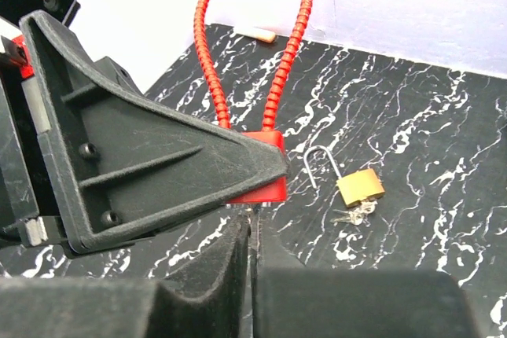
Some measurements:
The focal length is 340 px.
> How far should the hand move laterally to line up with the padlock seen at 361,186, in inches? No need to be exact.
right: 6 inches
> what's the forward distance to the padlock seen at 361,186 from the fingertips along the approach axis
Answer in inches. No need to be exact.
about 9 inches
